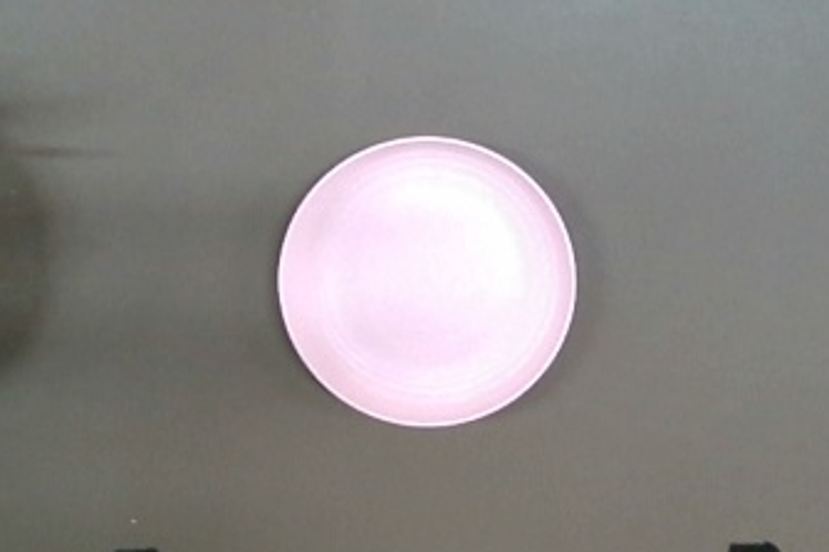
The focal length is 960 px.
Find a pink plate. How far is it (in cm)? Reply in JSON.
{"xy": [424, 261], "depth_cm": 64.8}
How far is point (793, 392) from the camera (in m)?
0.676
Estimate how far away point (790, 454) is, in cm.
68.2
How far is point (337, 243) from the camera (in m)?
0.642
